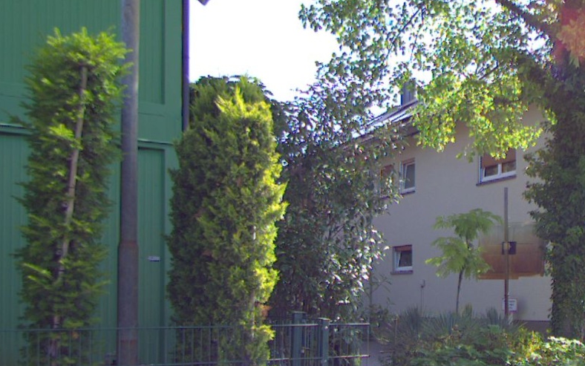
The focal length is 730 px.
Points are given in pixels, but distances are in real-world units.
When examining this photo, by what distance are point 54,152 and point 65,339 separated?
0.96 metres

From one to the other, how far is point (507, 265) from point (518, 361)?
491cm

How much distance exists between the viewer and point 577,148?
10487 mm

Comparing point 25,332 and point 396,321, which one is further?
point 396,321

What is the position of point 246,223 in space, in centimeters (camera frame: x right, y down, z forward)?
(-27, 24, 440)

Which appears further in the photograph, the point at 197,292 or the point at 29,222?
the point at 197,292

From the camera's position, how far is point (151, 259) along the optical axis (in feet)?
23.5

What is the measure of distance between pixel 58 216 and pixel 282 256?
76.4 inches

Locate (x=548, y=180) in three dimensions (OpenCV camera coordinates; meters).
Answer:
(3.90, -0.06, 10.91)

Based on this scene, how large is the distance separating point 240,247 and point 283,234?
151 cm

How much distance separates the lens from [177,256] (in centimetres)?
505

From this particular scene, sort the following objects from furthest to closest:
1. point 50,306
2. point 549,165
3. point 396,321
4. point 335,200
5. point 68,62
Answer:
point 549,165
point 396,321
point 335,200
point 68,62
point 50,306

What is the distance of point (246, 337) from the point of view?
430cm

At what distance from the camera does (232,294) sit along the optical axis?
442 centimetres

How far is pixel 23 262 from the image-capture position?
13.1ft

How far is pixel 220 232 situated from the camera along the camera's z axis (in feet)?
14.6

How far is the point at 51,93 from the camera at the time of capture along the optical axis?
4.11 meters

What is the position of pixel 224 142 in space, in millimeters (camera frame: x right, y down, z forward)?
(-383, -210, 4376)

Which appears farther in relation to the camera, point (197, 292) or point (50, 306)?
point (197, 292)

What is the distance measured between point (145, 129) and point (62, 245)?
3.38 m

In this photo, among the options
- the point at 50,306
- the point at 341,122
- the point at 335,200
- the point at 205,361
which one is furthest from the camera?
the point at 341,122

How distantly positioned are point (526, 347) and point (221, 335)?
3729mm

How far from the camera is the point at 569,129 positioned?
1050 cm
